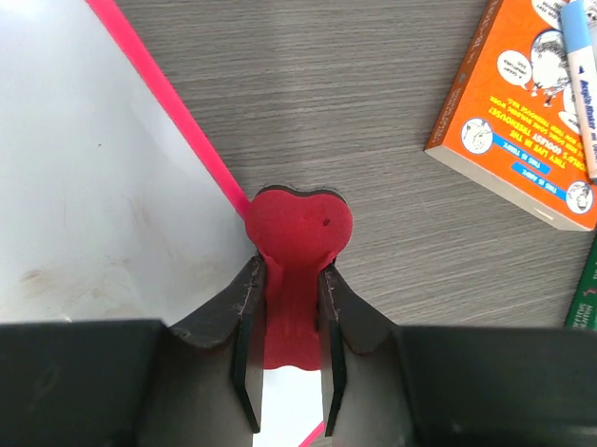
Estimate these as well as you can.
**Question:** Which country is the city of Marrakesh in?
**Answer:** Morocco

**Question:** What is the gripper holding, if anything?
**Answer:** A red object with a rounded, heart-like top

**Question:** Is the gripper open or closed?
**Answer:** Closed on something

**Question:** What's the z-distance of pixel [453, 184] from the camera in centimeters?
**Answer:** 26.6

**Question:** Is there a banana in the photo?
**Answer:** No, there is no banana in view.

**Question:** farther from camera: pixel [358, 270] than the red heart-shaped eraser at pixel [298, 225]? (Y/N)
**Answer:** Y.

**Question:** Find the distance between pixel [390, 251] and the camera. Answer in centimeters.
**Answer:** 25.6

